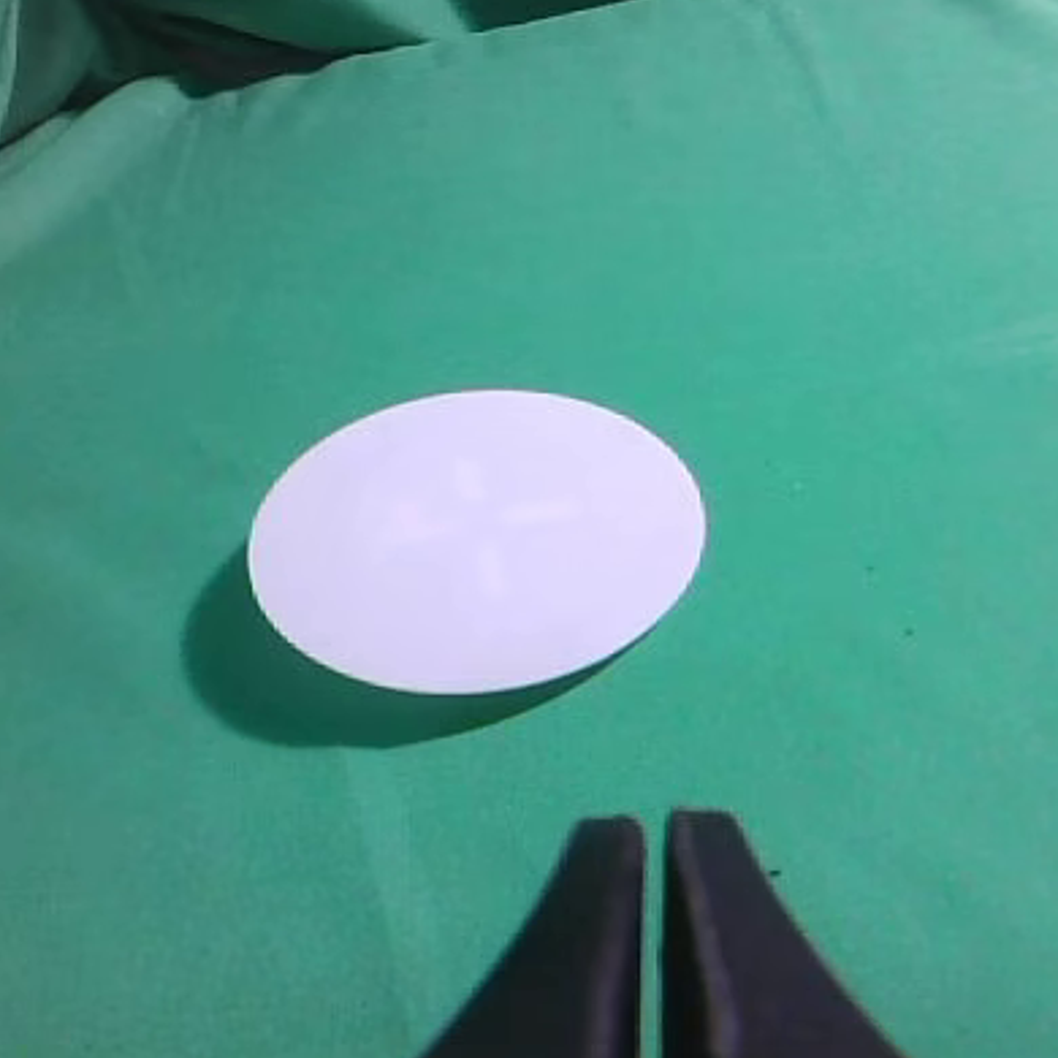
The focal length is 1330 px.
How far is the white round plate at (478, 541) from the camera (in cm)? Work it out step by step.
Real size ≈ 11.9 cm
Edges: (248, 542), (706, 542)
Size in the image = 706 − 248 = 458 px
Depth = focal length × real size / size in the image = 1330 × 11.9 / 458 = 34.6 cm
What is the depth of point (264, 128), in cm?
59.8
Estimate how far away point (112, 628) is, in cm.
34.9
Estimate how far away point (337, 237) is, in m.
0.505
